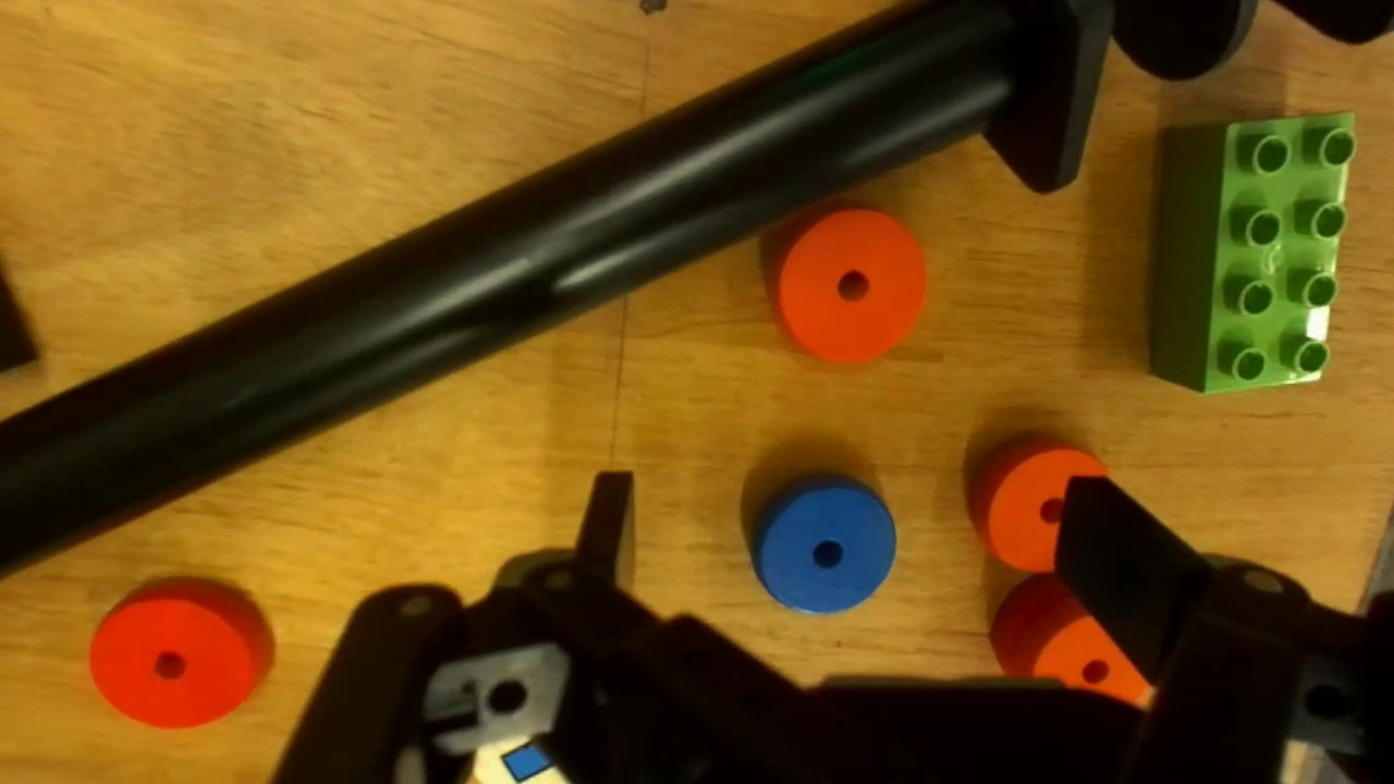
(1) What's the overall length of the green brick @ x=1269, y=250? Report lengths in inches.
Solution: 2.4in
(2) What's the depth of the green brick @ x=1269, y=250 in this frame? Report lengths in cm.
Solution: 18.3cm
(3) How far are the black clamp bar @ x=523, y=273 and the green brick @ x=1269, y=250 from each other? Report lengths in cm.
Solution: 16.7cm
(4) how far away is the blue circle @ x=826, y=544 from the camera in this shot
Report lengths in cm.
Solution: 20.7cm
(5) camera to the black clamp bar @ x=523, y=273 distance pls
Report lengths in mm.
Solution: 142mm
